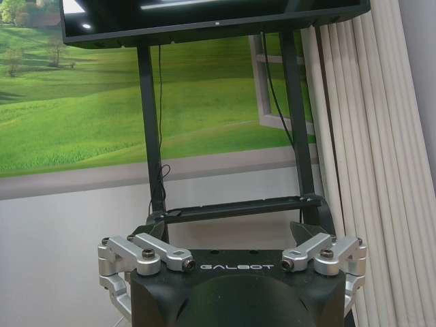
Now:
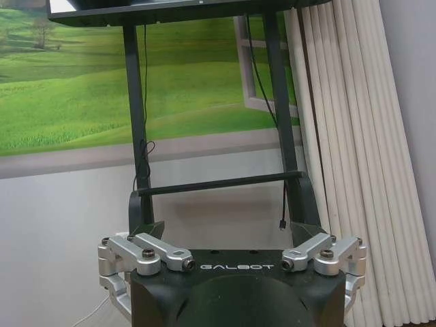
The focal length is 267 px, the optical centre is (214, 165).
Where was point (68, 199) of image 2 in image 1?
[83, 219]
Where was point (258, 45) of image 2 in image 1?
[274, 61]
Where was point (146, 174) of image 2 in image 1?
[162, 197]
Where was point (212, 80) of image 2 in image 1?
[226, 97]
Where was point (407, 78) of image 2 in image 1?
[430, 96]
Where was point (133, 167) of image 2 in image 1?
[148, 188]
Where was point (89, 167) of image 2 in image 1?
[104, 186]
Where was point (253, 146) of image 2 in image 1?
[268, 164]
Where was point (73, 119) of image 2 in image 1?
[87, 138]
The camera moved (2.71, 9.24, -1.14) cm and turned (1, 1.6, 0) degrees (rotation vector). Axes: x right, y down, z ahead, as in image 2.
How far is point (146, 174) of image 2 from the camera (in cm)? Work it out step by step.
Match in image 1: (162, 197)
Lens distortion: small
Corrected for the turn = (162, 197) rotated by (-1, -1.6, 0) degrees = (154, 202)
Shift in y = 202 - 174 = 28 px
Pixels from centre = 202 - 165 = 37 px
Depth = (focal length * move down - pixels from centre * move ahead) / shift = (267 * 9.24 - 37 * (-1.14)) / 28 = (2467.08 - (-42.18)) / 28 = 2509.26 / 28 = 89.6 cm
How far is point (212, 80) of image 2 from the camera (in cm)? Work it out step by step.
Match in image 1: (226, 97)
Lens distortion: small
Corrected for the turn = (226, 97) rotated by (-1, -1.6, 0) degrees = (219, 102)
Shift in y = 102 - 80 = 22 px
Pixels from centre = 102 - 165 = -63 px
Depth = (focal length * move down - pixels from centre * move ahead) / shift = (267 * 9.24 - (-63) * (-1.14)) / 22 = (2467.08 - 71.82) / 22 = 2395.26 / 22 = 108.9 cm
